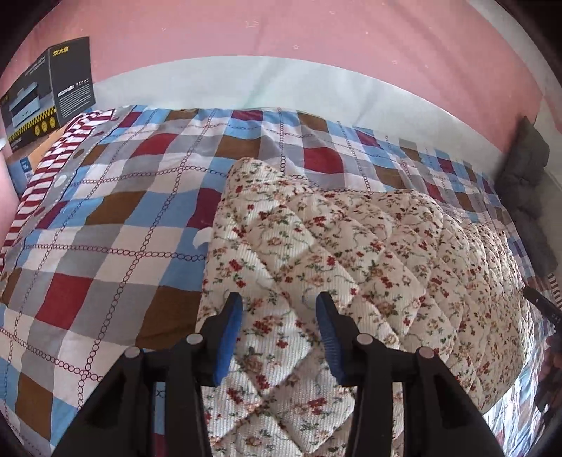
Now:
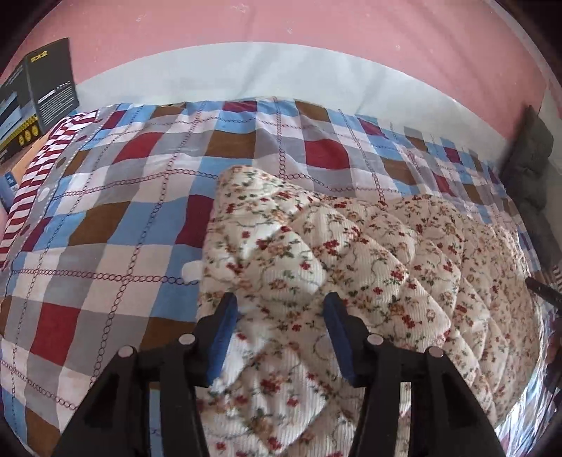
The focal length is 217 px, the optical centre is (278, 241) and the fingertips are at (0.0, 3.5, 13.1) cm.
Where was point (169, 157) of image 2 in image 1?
[183, 155]
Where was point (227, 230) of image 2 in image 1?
[235, 204]
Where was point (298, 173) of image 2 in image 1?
[297, 174]
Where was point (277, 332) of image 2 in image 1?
[272, 282]
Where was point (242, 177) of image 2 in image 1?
[250, 167]
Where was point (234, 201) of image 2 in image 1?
[242, 184]
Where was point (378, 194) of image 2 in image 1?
[367, 193]
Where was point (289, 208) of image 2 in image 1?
[287, 192]
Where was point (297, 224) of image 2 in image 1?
[292, 203]
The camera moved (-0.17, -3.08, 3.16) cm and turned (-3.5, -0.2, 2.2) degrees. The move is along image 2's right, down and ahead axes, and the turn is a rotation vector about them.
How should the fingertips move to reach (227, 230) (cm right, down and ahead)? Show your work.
Match in image 1: (235, 204)
Lens distortion: small
Corrected for the turn = (235, 204) rotated by (3.5, 0.2, -2.2) degrees = (234, 192)
Parallax in y = 192 - 230 = -38 px
Pixels from centre = 192 - 241 = -49 px
Depth = (focal length × move down - pixels from centre × move ahead) / parallax = (217 × (-3.08) - (-49) × 3.16) / (-38) = (-668.36 - (-154.84)) / (-38) = -513.52 / (-38) = 13.5 cm
Right of the camera = (x - centre x) × depth / focal length = (227 - 278) × 13.5 / 217 = -3.2 cm
Down from the camera = (y - centre y) × depth / focal length = (230 - 241) × 13.5 / 217 = -0.7 cm
From the fingertips = (right, down, depth) - fingertips = (-3.2, -0.7, 13.5) - (0.0, 3.5, 13.1) = (-3.2, -4.2, 0.4) cm
Between the fingers? no
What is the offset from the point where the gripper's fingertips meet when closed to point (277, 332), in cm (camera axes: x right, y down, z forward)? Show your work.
Match in image 1: (272, 282)
Lens distortion: too large to triangulate
Depth by eye ≈ 11.1 cm
Right of the camera ≈ 0.0 cm
Down from the camera ≈ 4.9 cm
From the fingertips = (right, down, depth) - fingertips = (0.0, 4.9, 11.1) - (0.0, 3.5, 13.1) = (0.0, 1.4, -2.0) cm
Between the fingers? yes
